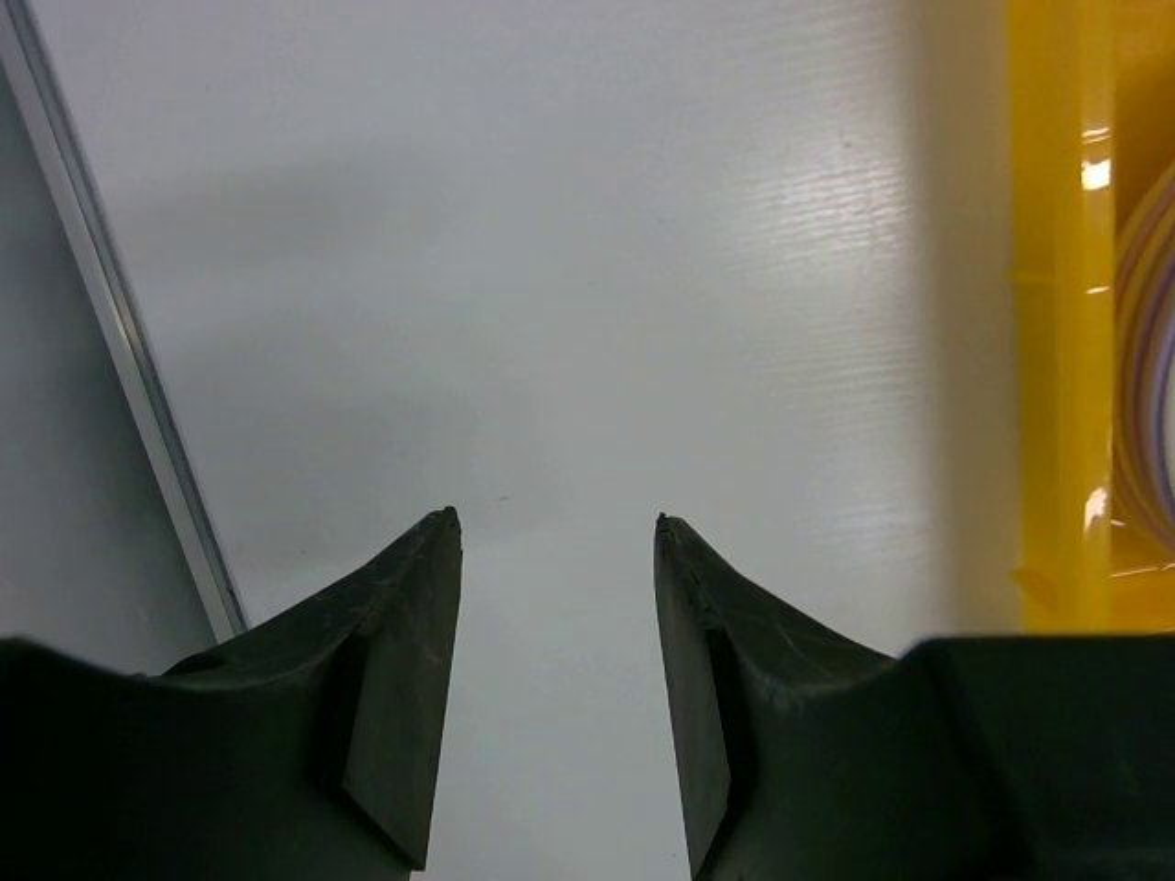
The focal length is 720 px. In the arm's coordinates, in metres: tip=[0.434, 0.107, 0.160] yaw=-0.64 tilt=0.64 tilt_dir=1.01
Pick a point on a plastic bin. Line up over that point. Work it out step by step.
Plastic bin: pixel (1091, 63)
Where the gripper would land: (596, 404)
Offset right in the image ≈ 0.140 m
Offset up in the image ≈ 0.108 m
Image right, in the arm's axes = (cos(yaw), sin(yaw)) = (cos(-0.64), sin(-0.64)) = (0.802, -0.597)
Image up, in the arm's axes = (-sin(yaw), cos(yaw)) = (0.597, 0.802)
Move = offset right × image right + offset up × image up = 0.140 × (0.802, -0.597) + 0.108 × (0.597, 0.802) = (0.177, 0.003) m
New position = tip + move = (0.434, 0.107) + (0.177, 0.003) = (0.611, 0.110) m
Distance to move = √(0.177² + 0.003²) = 0.177 m
Already lined up (within 0.02 m)? 0.177 ≥ 0.02, so no
